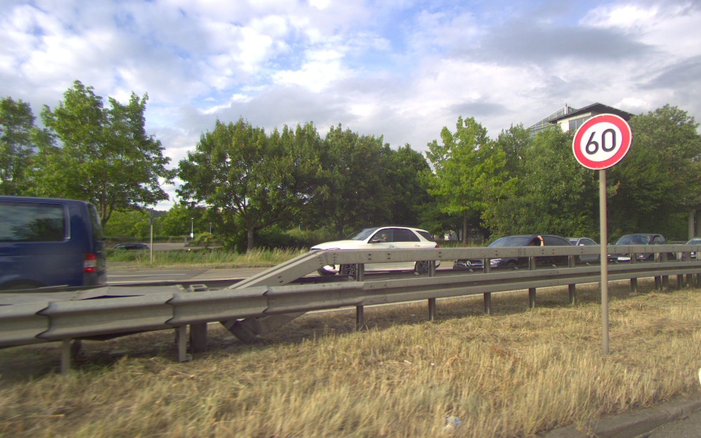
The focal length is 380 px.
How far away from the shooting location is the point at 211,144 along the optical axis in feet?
88.8

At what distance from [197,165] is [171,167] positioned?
4134 millimetres

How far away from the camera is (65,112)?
68.4ft

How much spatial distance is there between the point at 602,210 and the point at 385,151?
23.3 m

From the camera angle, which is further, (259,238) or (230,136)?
(259,238)

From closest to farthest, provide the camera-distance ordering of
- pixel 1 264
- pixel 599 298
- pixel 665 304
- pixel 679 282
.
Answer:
pixel 1 264, pixel 665 304, pixel 599 298, pixel 679 282

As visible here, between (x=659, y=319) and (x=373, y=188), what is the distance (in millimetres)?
29745

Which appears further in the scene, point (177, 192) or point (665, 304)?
point (177, 192)

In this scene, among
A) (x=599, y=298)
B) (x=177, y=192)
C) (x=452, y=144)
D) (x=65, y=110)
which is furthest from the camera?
(x=452, y=144)

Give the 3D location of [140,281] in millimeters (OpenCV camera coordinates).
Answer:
(-2531, 722, 4545)

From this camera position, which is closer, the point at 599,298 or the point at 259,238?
the point at 599,298

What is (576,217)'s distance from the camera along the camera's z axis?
113 feet

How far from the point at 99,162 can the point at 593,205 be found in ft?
133

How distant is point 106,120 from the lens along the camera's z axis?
23.6 m

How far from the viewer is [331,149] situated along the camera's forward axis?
34.4m

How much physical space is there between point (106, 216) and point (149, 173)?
22839 mm

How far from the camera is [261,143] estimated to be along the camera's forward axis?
25452 mm

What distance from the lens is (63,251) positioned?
558 cm

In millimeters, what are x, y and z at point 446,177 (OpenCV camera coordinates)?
(8679, -3591, 34079)

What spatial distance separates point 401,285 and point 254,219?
23.5 metres

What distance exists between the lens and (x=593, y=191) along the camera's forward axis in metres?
33.2

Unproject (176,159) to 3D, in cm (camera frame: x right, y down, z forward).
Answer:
(-1210, -397, 2625)

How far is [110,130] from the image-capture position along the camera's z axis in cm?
2580
